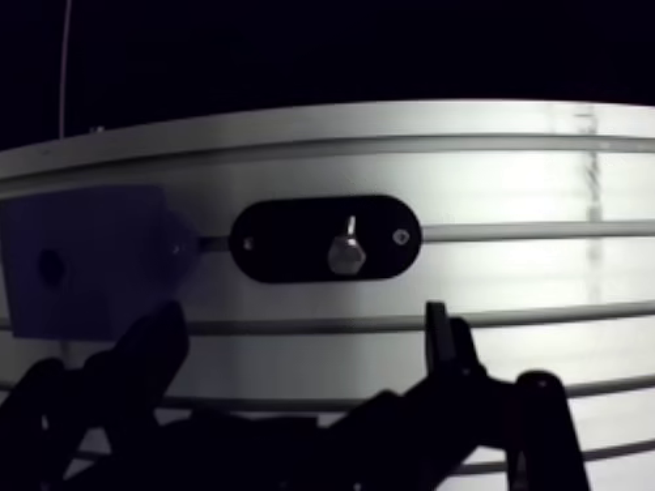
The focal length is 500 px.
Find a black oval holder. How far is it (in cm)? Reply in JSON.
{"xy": [285, 229], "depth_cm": 26.4}
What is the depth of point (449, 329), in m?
0.147
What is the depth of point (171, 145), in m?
0.268
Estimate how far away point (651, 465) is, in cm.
29.9
